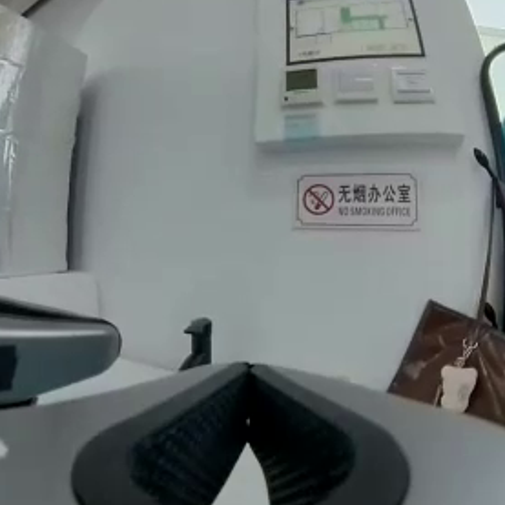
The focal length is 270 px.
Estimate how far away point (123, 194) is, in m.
0.710
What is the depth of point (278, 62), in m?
0.544
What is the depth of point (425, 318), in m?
0.449
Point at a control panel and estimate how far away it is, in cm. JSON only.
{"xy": [301, 86], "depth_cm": 52.3}
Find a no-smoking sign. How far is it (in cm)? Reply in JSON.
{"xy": [358, 201], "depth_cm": 52.4}
